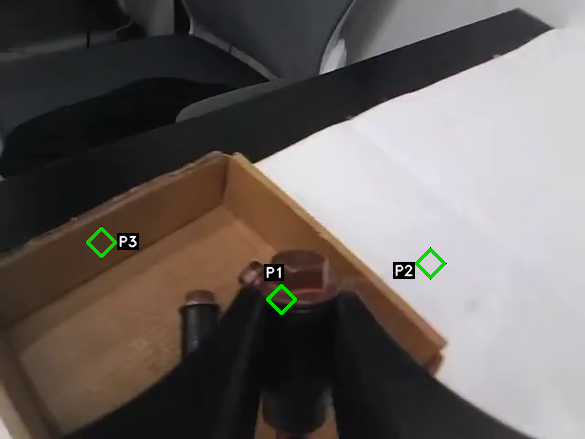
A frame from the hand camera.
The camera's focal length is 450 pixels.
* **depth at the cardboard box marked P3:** 0.232 metres.
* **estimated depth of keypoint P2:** 0.285 metres.
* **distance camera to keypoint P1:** 0.103 metres.
